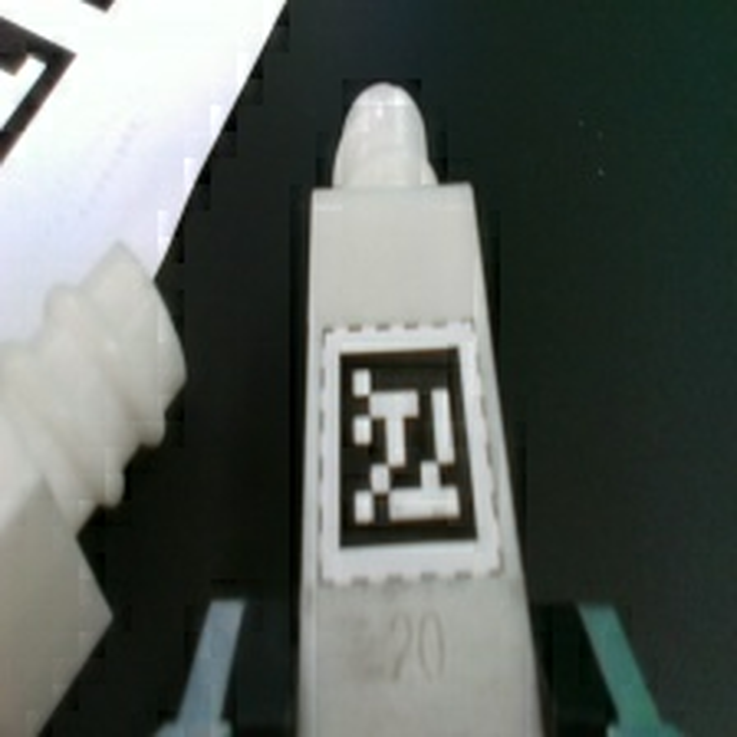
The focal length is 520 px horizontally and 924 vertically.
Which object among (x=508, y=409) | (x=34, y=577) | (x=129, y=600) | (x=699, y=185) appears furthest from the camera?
(x=699, y=185)

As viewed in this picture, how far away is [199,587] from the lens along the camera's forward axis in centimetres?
10.0

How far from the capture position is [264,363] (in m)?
0.120

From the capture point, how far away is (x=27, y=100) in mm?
145

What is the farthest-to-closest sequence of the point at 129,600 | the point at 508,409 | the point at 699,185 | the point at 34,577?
the point at 699,185, the point at 508,409, the point at 129,600, the point at 34,577

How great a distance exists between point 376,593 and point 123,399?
5.4cm

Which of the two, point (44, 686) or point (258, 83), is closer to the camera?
point (44, 686)

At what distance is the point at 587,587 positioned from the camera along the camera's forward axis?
0.346 feet

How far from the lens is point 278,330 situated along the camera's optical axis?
123 millimetres

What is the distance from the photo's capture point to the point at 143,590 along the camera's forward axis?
9.9cm

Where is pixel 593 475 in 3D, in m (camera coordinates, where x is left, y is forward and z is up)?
(-0.048, 0.115, -0.014)

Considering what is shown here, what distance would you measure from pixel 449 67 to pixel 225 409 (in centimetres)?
9.5

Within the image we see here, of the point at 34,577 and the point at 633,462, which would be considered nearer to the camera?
the point at 34,577

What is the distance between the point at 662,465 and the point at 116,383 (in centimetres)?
11.3

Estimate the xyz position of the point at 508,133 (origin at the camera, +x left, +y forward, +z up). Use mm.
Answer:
(-40, 154, 38)

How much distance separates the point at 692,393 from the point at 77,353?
5.18 inches

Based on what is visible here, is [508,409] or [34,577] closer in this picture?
[34,577]

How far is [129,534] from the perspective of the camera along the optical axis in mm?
103

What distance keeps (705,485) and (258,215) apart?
11.2 cm

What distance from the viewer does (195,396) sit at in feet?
0.378

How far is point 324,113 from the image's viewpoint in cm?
15.2

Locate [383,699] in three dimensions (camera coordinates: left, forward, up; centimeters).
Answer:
(-0.1, 6.1, -2.2)

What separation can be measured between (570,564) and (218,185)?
0.330ft
